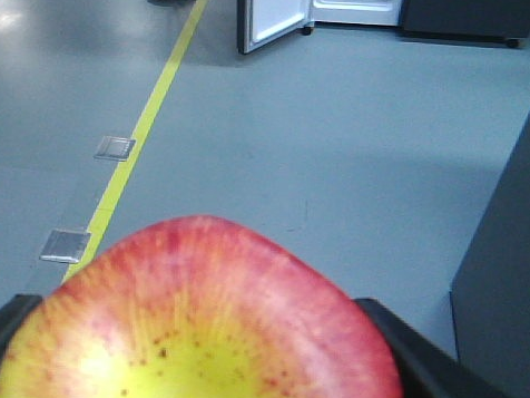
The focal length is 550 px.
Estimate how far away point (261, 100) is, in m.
2.045
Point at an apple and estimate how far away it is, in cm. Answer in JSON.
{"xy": [197, 358], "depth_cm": 8.9}
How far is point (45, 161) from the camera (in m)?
1.864
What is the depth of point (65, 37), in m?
2.491
